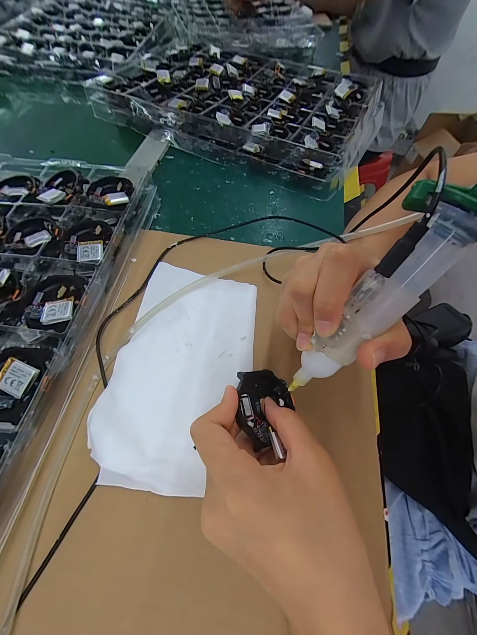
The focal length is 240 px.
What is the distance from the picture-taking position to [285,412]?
0.161 meters

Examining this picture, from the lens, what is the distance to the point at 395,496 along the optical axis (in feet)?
1.015

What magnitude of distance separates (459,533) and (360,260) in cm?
37.6

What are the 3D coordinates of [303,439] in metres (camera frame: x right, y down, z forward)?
(0.038, 0.072, 0.143)

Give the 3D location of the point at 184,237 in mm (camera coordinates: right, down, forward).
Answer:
(-64, -95, 287)

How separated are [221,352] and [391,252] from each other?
0.482 ft

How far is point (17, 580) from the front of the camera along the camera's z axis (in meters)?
0.145

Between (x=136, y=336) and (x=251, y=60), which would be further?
(x=251, y=60)

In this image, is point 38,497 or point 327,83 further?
point 327,83

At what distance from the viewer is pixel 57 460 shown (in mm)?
178

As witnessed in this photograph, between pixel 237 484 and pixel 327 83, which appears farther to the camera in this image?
pixel 327 83

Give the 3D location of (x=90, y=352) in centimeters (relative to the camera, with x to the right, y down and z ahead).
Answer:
(-13.0, 3.0, 21.2)

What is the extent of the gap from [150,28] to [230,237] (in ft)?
2.277

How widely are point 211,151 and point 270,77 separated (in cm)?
22.2

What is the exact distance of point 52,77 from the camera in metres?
0.500

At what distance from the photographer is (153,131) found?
0.393 m

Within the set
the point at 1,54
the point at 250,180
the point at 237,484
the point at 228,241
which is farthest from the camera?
the point at 1,54

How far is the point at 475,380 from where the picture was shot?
0.310 meters

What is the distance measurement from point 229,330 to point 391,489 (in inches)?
12.18

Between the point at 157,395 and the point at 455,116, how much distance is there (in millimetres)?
1822

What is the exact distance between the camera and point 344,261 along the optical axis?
0.390 ft

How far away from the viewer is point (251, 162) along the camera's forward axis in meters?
0.347

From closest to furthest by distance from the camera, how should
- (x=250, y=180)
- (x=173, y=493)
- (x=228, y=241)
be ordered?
(x=173, y=493) < (x=228, y=241) < (x=250, y=180)
